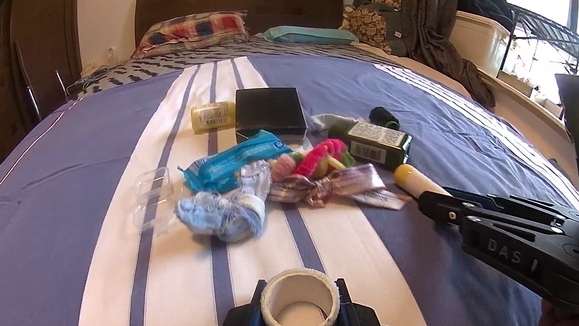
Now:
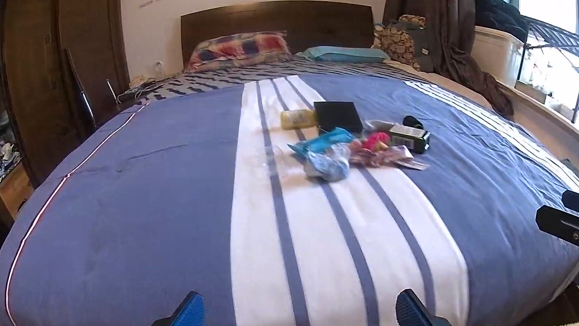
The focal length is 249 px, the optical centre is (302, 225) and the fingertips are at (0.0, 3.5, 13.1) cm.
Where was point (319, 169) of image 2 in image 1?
[204, 227]
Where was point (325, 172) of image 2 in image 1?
[216, 231]
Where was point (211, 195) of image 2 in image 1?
[66, 268]
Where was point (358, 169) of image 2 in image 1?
[285, 213]
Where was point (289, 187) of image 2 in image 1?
[161, 260]
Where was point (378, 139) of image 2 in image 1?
[326, 152]
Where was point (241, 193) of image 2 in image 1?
[96, 275]
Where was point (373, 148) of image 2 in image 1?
[314, 171]
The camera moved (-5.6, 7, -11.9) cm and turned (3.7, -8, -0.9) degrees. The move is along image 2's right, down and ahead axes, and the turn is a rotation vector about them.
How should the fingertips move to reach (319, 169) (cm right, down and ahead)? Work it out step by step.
In image 1: (204, 227)
Lens distortion: small
With the camera's turn undone = (204, 227) rotated by (-3.7, 8, 0.9) degrees = (242, 241)
Shift in x = 242 − 319 = -77 px
Pixels from centre = 242 − 302 = -60 px
Depth = (focal length × move right − pixels from centre × move ahead) / shift = (249 × (-5.6) − (-60) × (-11.9)) / (-77) = (-1394.4 − 714) / (-77) = -2108.4 / (-77) = 27.4 cm
Right of the camera ≈ 1.9 cm
Down from the camera ≈ -6.3 cm
From the fingertips = (right, down, depth) − fingertips = (1.9, -6.3, 27.4) − (0.0, 3.5, 13.1) = (1.9, -9.8, 14.3) cm
If I closed now, would that point be between the fingertips? no
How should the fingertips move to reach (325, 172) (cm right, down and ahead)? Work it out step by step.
In image 1: (216, 231)
Lens distortion: small
With the camera's turn undone = (216, 231) rotated by (-3.7, 8, 0.9) degrees = (253, 246)
Shift in y = 246 − 172 = 74 px
Pixels from centre = 246 − 225 = 21 px
Depth = (focal length × move down − pixels from centre × move ahead) / shift = (249 × 7 − 21 × (-11.9)) / 74 = (1743 − (-249.9)) / 74 = 1992.9 / 74 = 26.9 cm
Right of the camera = (x − centre x) × depth / focal length = (325 − 302) × 26.9 / 249 = 2.5 cm
Down from the camera = (y − centre y) × depth / focal length = (172 − 225) × 26.9 / 249 = -5.7 cm
From the fingertips = (right, down, depth) − fingertips = (2.5, -5.7, 26.9) − (0.0, 3.5, 13.1) = (2.5, -9.2, 13.8) cm
If I closed now, would that point be between the fingertips? no
